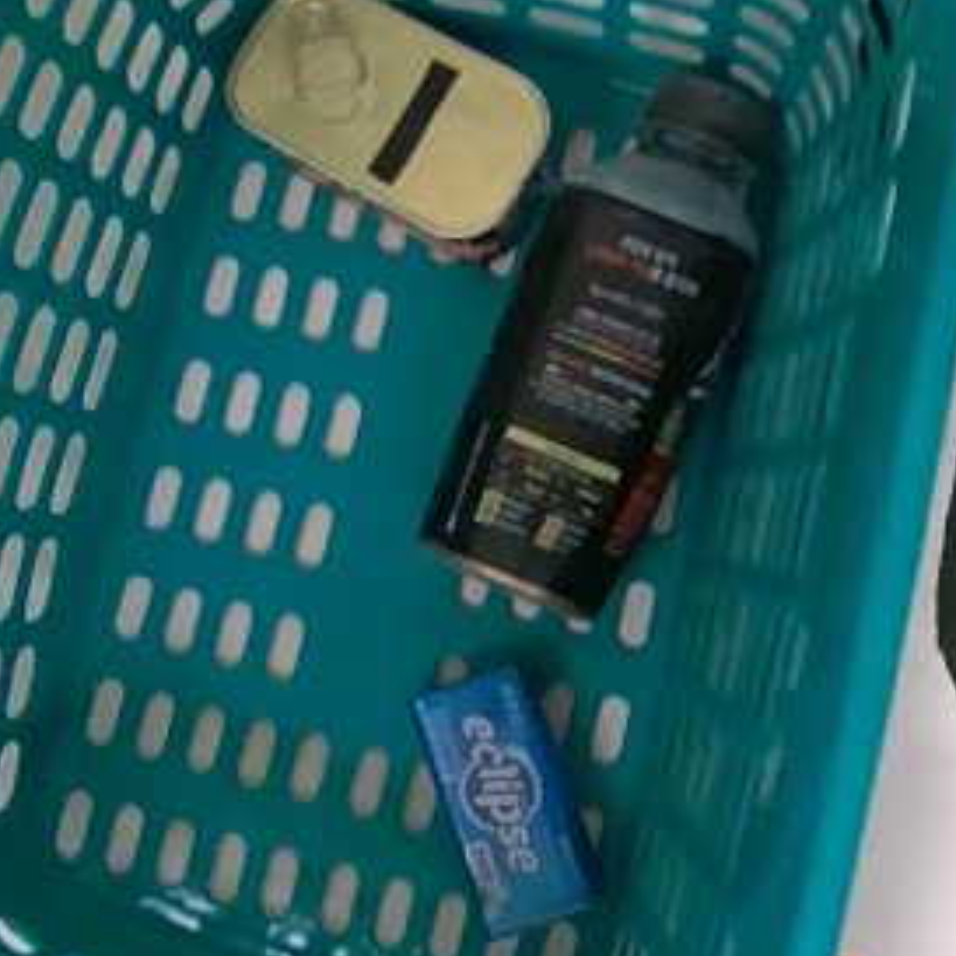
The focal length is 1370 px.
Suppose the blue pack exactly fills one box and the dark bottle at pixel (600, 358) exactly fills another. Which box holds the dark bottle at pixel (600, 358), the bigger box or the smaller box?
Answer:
the bigger box
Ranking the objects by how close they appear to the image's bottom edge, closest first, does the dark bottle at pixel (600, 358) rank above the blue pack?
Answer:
no
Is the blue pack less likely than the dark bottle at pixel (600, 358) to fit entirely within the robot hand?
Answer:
no
